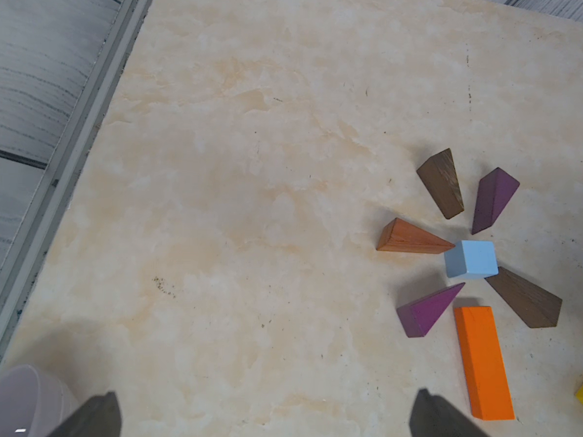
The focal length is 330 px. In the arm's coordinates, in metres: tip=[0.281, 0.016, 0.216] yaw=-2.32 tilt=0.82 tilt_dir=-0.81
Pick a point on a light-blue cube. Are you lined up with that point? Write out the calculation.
Light-blue cube: pixel (471, 258)
Where the gripper would land if lowered straight down: (241, 366)
Gap right in the picture ≈ 0.207 m
Gap up in the picture ≈ 0.087 m
Picture right, in the arm's axes = (cos(yaw), sin(yaw)) = (cos(-2.32), sin(-2.32)) = (-0.681, -0.732)
Picture up, in the arm's axes = (-sin(yaw), cos(yaw)) = (0.732, -0.681)
Move = gap right * picture right + gap up * picture up = 0.207 * (-0.681, -0.732) + 0.087 * (0.732, -0.681) = (-0.077, -0.211) m
Target = tip + move = (0.281, 0.016) + (-0.077, -0.211) = (0.204, -0.195) m
Length of the move = sqrt((-0.077)^2 + (-0.211)^2) = 0.225 m
Lined up (within 0.02 m)? 0.225 >= 0.02, so no
